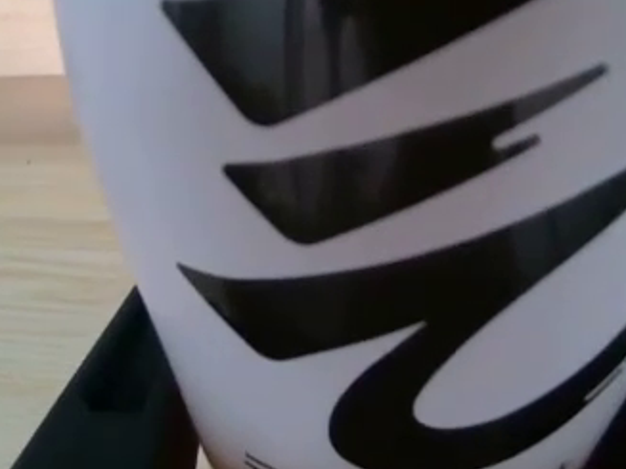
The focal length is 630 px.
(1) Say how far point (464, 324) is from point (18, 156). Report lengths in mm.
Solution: around 408 mm
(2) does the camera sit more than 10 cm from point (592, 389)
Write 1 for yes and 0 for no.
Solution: 0
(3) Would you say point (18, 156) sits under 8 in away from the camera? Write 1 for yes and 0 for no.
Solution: 0
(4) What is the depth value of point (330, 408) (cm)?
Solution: around 7 cm
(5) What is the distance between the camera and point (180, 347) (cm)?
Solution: around 8 cm
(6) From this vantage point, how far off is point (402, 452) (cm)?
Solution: around 7 cm
